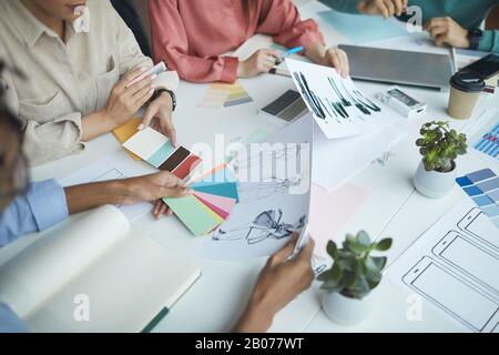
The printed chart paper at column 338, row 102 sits 119 cm from the camera.
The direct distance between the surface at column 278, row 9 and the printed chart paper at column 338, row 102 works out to 37 cm.
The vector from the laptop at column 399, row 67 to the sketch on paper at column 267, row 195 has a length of 47 cm.
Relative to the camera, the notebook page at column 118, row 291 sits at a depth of 91 cm.
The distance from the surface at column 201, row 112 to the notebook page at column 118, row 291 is 44 cm.
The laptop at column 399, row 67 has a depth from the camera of 132 cm.
